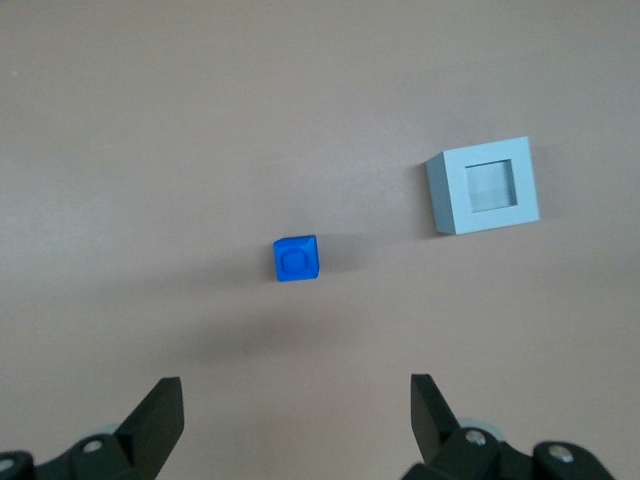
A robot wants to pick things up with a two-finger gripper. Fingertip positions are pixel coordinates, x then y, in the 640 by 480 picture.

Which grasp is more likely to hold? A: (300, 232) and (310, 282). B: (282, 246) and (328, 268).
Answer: A

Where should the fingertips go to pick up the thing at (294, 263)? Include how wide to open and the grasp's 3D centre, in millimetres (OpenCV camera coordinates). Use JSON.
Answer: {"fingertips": [[268, 261], [327, 254]], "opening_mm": 70, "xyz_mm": [-31, 21, 451]}

